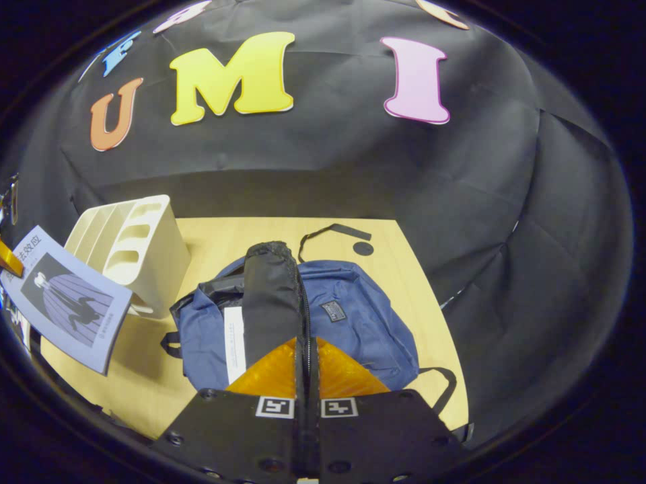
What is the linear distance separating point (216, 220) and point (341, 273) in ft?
1.587

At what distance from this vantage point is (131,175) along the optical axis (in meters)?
0.519

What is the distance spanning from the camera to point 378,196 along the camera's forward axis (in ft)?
2.060

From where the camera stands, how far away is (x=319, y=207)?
66.5cm

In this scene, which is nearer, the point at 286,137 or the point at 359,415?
the point at 359,415

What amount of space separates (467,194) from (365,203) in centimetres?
32.0

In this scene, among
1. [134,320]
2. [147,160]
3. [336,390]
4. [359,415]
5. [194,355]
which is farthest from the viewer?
[147,160]

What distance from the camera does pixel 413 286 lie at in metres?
0.481

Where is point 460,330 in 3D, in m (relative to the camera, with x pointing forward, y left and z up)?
(0.713, -0.577, -0.387)

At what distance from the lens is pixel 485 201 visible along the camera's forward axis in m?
0.535

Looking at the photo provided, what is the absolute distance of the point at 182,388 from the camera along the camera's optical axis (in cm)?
25.0

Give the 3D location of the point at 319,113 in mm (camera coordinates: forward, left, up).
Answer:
(454, 1, 353)

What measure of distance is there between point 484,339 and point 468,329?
0.323ft

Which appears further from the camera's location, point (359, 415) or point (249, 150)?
point (249, 150)

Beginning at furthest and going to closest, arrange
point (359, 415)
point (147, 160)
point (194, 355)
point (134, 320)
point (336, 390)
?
point (147, 160) > point (134, 320) > point (194, 355) > point (336, 390) > point (359, 415)

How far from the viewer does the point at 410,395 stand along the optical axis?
6.4cm

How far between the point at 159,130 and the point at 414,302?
0.872m

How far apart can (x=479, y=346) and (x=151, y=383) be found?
3.345 ft

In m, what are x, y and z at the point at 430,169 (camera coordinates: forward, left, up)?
(0.529, -0.294, 0.229)

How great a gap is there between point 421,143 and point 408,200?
0.670 ft

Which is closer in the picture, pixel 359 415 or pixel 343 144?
pixel 359 415

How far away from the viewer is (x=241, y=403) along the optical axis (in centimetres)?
5.8

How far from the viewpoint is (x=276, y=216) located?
2.253 ft
